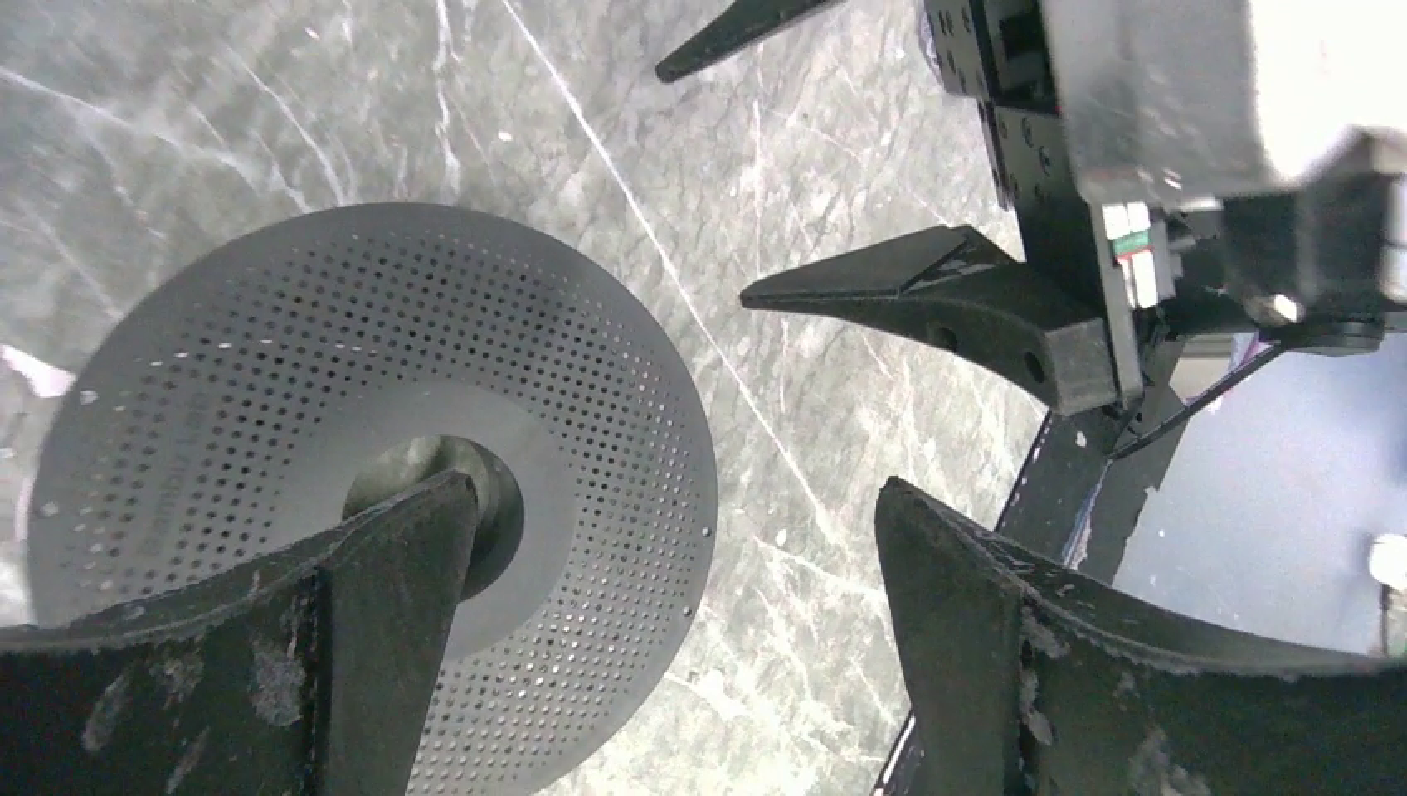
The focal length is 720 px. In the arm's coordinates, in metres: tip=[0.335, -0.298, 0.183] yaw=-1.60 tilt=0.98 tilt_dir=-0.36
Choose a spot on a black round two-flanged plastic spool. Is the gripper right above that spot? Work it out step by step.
Black round two-flanged plastic spool: at (384, 324)
Spot straight below the gripper: (551, 457)
Offset right in the picture ≈ -0.052 m
Offset up in the picture ≈ 0.041 m
Picture right, in the arm's axes = (cos(yaw), sin(yaw)) = (cos(-1.60), sin(-1.60)) = (-0.029, -1.000)
Picture up, in the arm's axes = (-sin(yaw), cos(yaw)) = (1.000, -0.029)
Move = offset right × picture right + offset up × picture up = -0.052 × (-0.029, -1.000) + 0.041 × (1.000, -0.029) = (0.043, 0.051) m
Goal = tip + move = (0.335, -0.298) + (0.043, 0.051) = (0.378, -0.247) m
Length of the move = √(0.043² + 0.051²) = 0.067 m
Lined up (within 0.02 m)? 0.067 ≥ 0.02, so no
